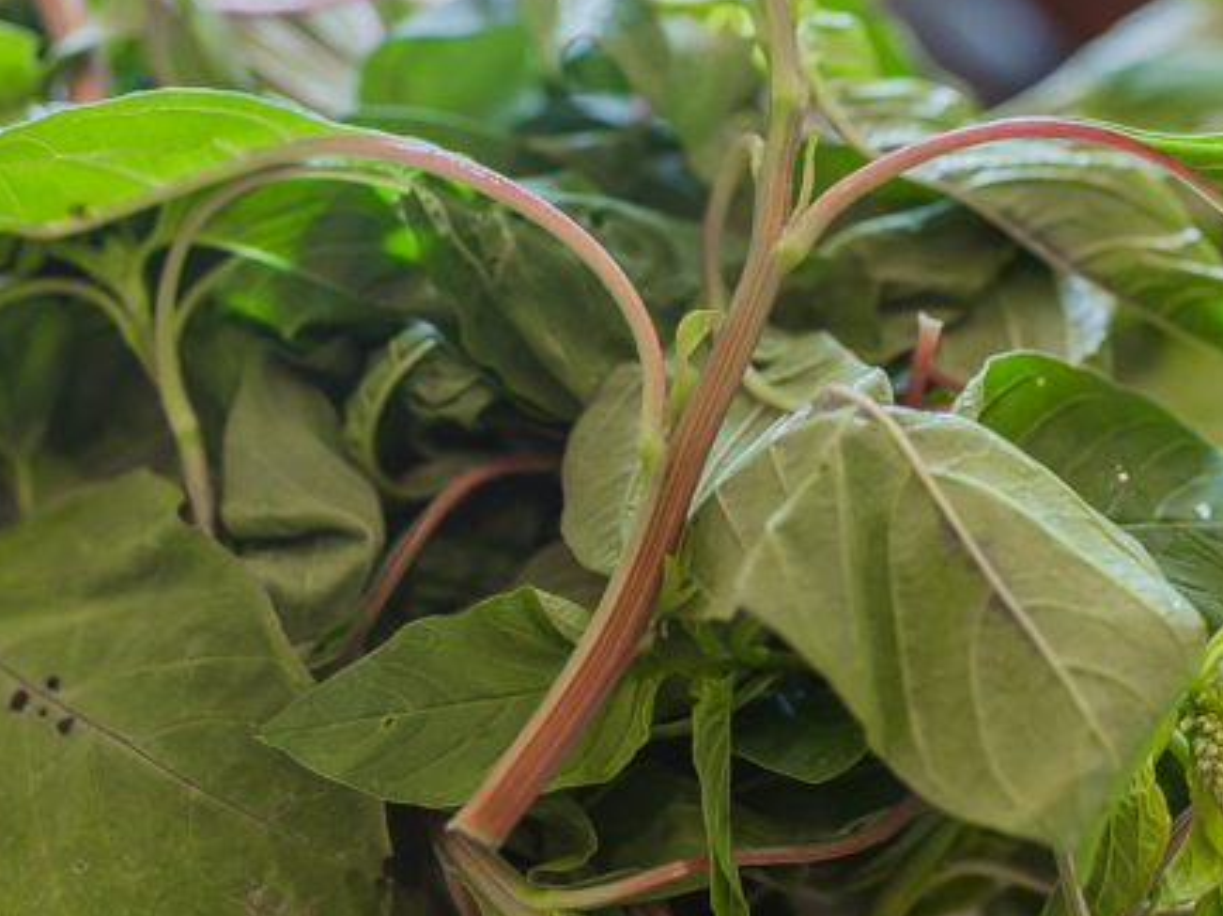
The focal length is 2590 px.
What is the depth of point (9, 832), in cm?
24.1
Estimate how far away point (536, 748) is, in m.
0.220
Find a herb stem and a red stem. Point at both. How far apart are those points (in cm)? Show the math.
Herb stem: at (677, 446), depth ≈ 21.9 cm
Red stem: at (739, 861), depth ≈ 23.5 cm
Offset in the image plane ≈ 3.8 cm
Depth offset = 23.5 − 21.9 = 1.6 cm
Straight-line distance = √(offset in the image plane² + depth offset²) = √(3.8² + 1.6²) = 4.1 cm
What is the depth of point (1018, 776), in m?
0.192
